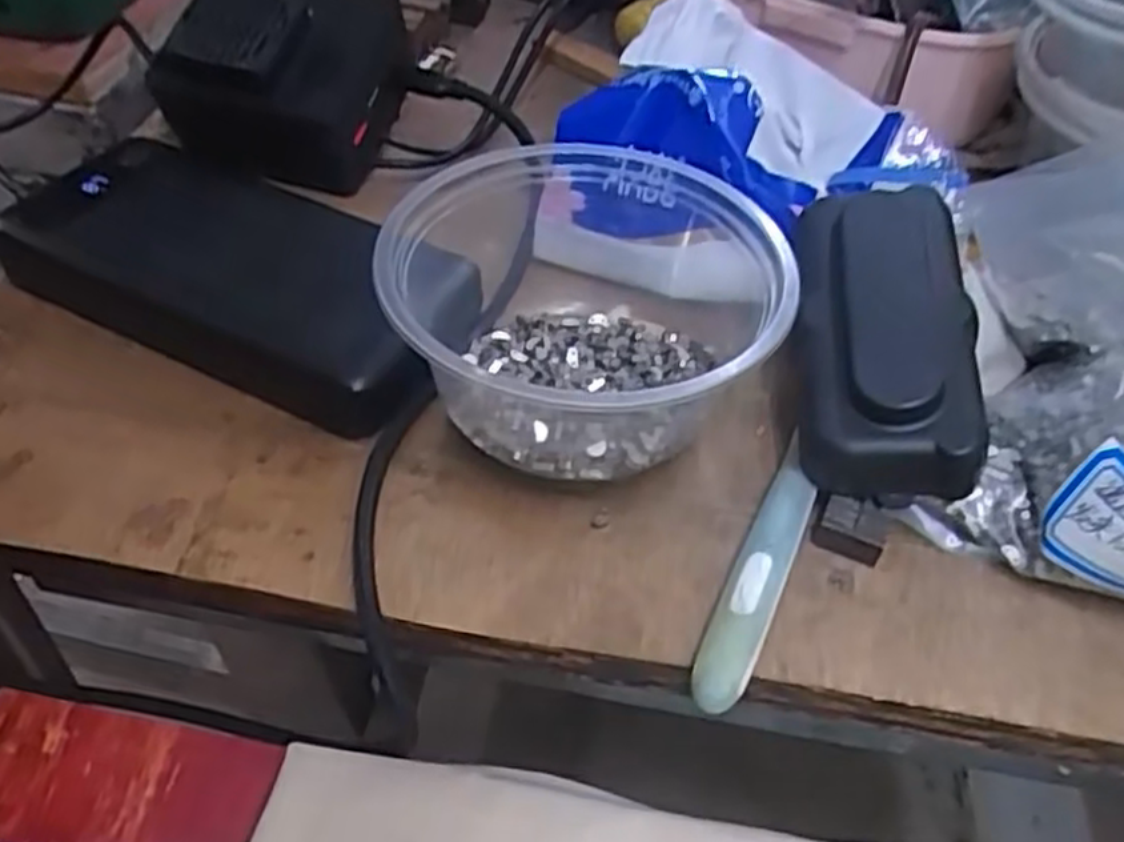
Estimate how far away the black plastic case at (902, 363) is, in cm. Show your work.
Opposite edges: (882, 191), (896, 495)
True span ≈ 8.9 cm
Span in the image = √((896 − 882)² + (495 − 191)²) = 304 px
Focal length ≈ 960 px
Depth = focal length × true span / span in the image = 960 × 8.9 / 304 = 28.1 cm
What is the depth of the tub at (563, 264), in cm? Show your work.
Opposite edges: (374, 285), (801, 285)
True span ≈ 13.0 cm
Span in the image = 801 − 374 = 427 px
Depth = focal length × true span / span in the image = 960 × 13.0 / 427 = 29.2 cm
